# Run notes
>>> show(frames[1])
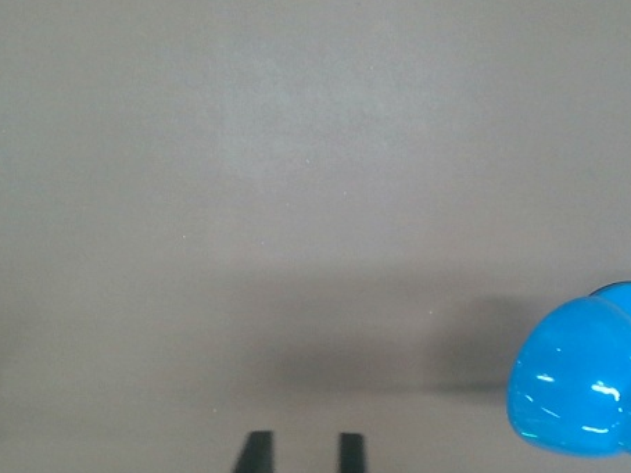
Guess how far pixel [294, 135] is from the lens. ~0.543 m
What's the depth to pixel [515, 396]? ~0.343 m
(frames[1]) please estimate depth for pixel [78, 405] ~0.583 m
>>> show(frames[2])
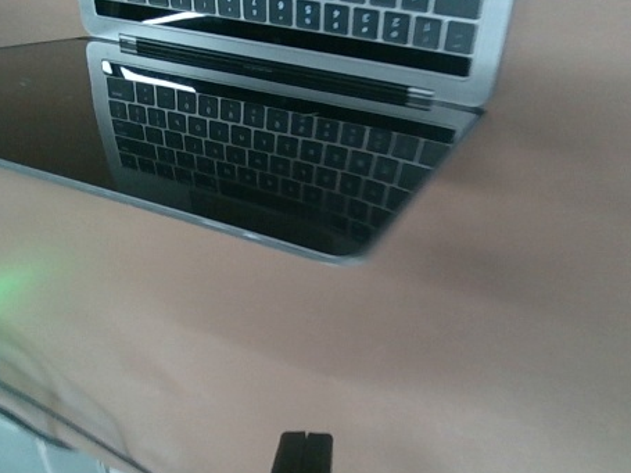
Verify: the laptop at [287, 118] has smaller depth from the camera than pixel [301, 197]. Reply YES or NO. NO
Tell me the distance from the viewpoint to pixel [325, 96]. ~0.332 m
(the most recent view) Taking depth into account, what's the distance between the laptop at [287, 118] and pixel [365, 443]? ~0.333 m
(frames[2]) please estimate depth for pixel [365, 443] ~0.497 m
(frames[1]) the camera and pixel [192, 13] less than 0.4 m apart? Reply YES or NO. NO
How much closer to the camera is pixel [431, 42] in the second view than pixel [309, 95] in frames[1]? 0.233 m
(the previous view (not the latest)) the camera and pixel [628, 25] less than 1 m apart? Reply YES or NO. YES
